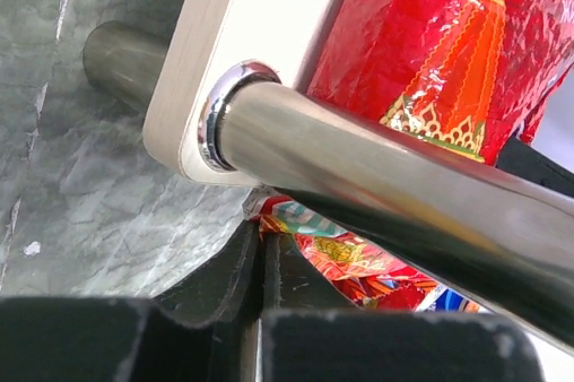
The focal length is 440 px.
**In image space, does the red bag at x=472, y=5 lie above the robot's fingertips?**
yep

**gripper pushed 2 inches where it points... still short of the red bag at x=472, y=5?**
nope

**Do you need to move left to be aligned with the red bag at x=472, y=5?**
nope

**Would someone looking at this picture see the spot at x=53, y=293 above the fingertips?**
nope

